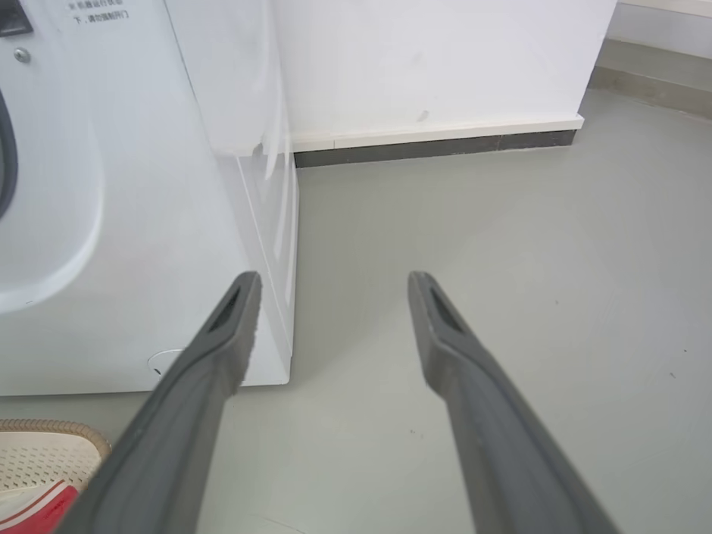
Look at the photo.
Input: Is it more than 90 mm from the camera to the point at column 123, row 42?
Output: yep
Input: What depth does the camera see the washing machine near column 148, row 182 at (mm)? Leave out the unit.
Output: 259
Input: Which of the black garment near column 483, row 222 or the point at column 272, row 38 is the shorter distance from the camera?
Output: no black garment visible
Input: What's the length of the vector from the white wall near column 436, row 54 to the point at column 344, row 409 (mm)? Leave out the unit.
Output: 706
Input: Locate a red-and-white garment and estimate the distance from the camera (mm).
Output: column 23, row 512, 366 mm
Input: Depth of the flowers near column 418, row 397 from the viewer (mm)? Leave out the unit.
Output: not visible
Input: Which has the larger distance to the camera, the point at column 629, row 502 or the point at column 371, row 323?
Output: point at column 371, row 323
